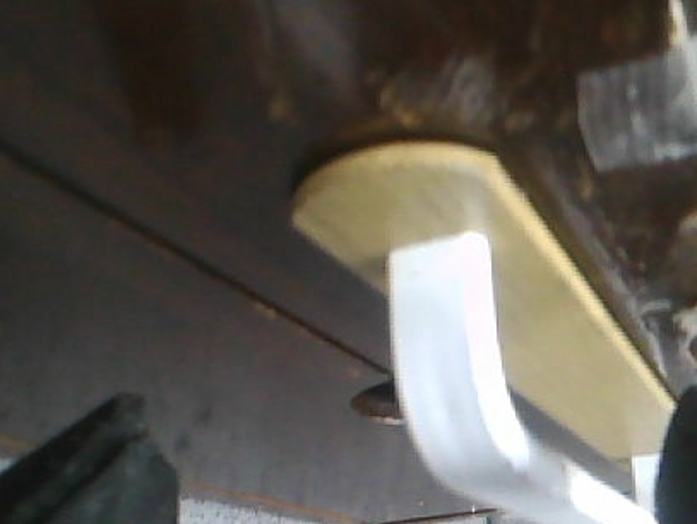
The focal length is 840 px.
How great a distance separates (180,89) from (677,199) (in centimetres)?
6.8

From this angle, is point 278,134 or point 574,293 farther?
point 574,293

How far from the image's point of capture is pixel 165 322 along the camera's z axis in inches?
6.00

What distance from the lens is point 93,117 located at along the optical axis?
10.0cm

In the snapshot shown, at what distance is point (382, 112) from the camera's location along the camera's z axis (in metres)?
0.097

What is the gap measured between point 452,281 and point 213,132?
37 mm

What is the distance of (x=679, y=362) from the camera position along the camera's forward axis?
0.581ft

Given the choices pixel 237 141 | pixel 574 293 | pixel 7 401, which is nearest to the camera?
pixel 237 141

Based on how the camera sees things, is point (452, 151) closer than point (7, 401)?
Yes

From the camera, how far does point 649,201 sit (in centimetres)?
11.5

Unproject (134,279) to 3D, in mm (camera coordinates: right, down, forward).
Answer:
(-34, 3, 137)

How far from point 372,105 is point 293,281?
0.048 metres

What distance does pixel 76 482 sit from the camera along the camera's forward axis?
8.9cm

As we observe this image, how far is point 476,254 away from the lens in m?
0.116

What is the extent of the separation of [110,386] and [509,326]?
8.6 centimetres

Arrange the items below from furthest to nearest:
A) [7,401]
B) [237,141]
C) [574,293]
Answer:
[7,401] > [574,293] > [237,141]

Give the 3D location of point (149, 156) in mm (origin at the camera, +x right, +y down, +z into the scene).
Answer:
(-24, -13, 106)

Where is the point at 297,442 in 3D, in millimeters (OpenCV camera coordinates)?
(-14, 48, 227)

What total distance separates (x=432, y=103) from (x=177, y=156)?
3.2 cm

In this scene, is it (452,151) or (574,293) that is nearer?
(452,151)

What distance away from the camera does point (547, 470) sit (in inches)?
5.17

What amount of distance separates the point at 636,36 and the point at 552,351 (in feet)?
0.276

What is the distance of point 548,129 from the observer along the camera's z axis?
100 mm
